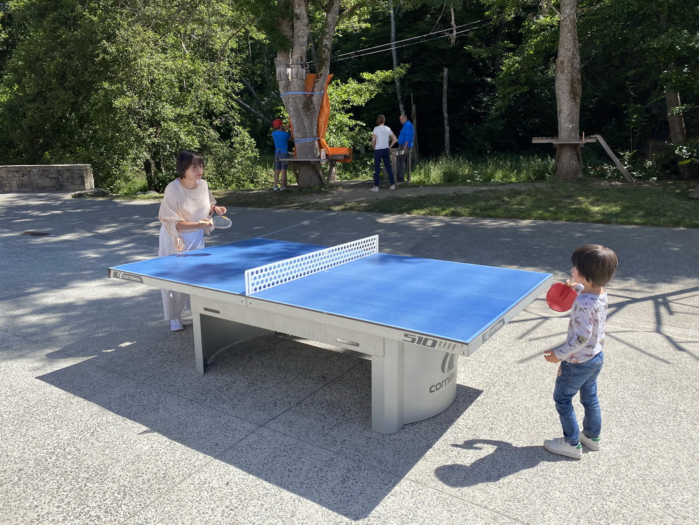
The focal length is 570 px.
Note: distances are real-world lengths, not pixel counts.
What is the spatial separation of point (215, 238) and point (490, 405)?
6.87 metres

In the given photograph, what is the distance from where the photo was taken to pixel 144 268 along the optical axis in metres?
4.36

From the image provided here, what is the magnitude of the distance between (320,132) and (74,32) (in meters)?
8.49

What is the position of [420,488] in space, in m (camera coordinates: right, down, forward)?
(0.36, 1.15, 2.90)

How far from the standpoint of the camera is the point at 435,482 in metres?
2.95

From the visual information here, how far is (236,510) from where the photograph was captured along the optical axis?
108 inches

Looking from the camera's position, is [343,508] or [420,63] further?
[420,63]

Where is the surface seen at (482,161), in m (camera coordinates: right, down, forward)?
(5.54, -4.18, 23.59)

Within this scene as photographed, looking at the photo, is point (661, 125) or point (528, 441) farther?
point (661, 125)

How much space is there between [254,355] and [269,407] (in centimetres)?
102

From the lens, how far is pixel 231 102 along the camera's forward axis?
19.1 m

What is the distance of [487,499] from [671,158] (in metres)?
16.4

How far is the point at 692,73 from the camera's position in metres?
13.5

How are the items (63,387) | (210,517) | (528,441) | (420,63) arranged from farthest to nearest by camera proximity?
(420,63), (63,387), (528,441), (210,517)

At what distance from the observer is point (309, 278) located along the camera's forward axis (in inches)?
162

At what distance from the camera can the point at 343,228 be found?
32.6 feet

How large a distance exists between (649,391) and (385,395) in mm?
1958

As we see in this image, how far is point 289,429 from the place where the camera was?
352 centimetres

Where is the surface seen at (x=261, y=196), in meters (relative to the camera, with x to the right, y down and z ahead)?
(-2.14, -1.61, 13.87)

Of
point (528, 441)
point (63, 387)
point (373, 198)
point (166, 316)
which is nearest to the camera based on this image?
point (528, 441)

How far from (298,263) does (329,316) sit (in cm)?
111

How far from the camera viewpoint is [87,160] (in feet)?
62.7

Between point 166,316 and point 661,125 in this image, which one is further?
point 661,125
